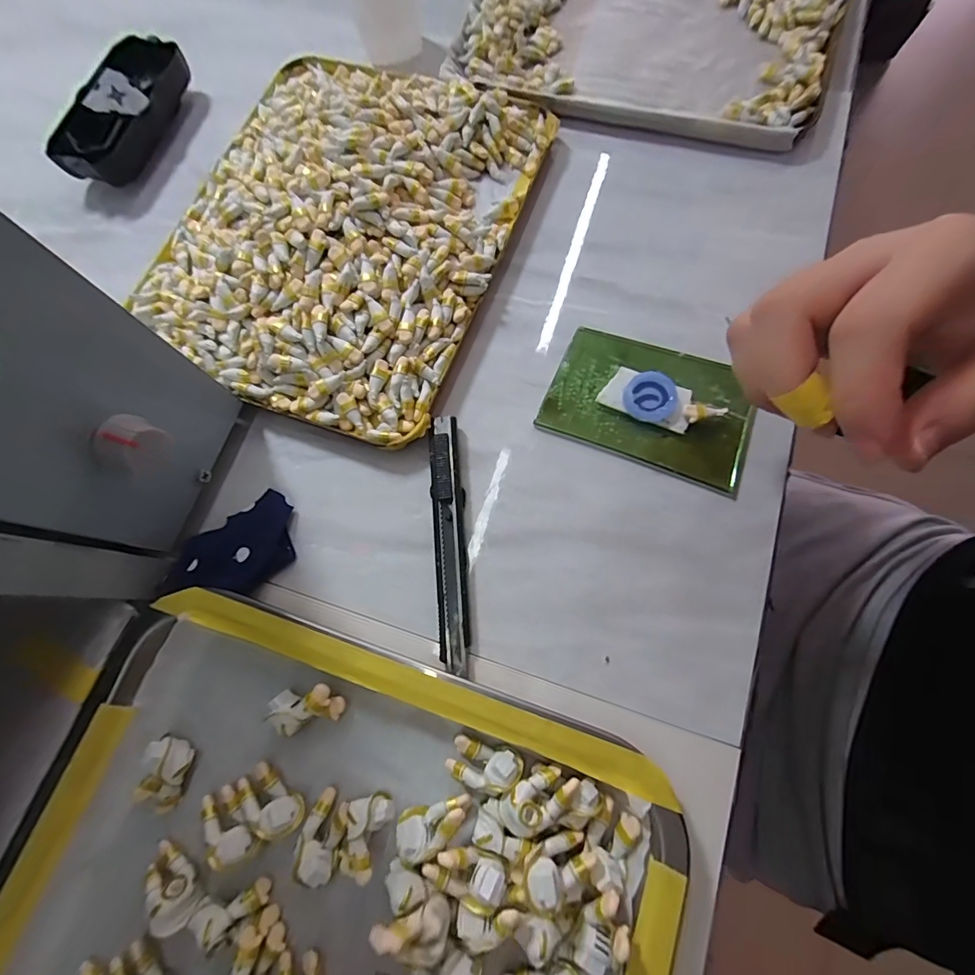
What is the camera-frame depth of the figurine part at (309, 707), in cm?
21.1
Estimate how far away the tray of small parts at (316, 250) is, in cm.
26.7
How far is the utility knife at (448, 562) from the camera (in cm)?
23.1
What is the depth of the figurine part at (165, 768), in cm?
20.7
